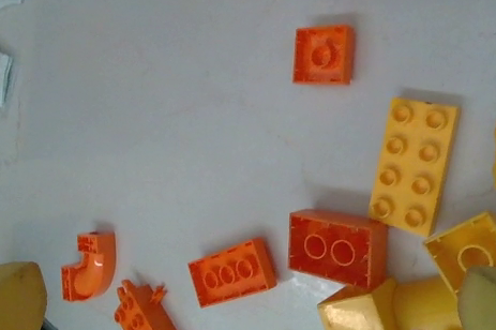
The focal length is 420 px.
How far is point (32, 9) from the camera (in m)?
0.473
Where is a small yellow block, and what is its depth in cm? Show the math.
Position in the image: (421, 128)
Endpoints: (399, 227), (426, 102)
Span in pixels = √((426 − 399)² + (227 − 102)²) = 128 px
True span ≈ 6.2 cm
Distance = focal length × true span / span in pixels = 420 × 6.2 / 128 = 20.3 cm
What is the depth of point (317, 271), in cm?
22.2
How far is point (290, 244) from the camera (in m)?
0.232
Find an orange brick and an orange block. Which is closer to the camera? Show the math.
Orange brick: at (324, 54), depth ≈ 23.5 cm
Orange block: at (238, 272), depth ≈ 26.8 cm
Depths: 23.5 < 26.8
Closer: orange brick
